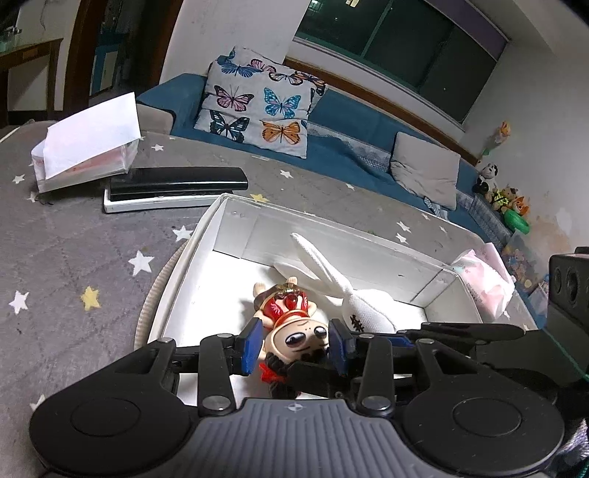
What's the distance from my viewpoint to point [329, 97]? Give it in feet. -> 5.0 feet
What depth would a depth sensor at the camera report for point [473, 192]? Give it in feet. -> 6.6 feet
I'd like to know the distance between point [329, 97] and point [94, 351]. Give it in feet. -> 5.8 feet
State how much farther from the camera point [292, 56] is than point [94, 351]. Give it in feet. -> 5.1 feet
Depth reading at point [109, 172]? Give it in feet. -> 0.8 feet
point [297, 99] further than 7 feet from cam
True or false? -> false
